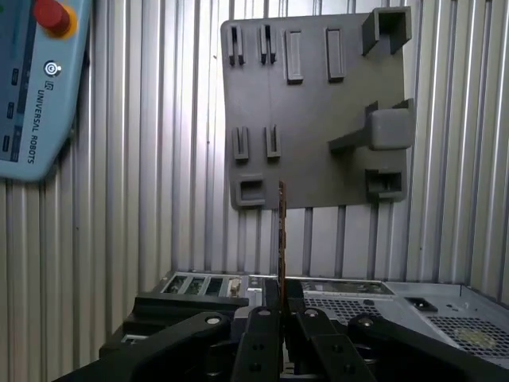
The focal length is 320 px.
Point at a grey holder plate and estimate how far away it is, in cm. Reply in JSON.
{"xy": [306, 79], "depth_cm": 35.6}
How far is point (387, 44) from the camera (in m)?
0.354
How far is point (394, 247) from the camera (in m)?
0.376
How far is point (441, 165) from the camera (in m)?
0.370
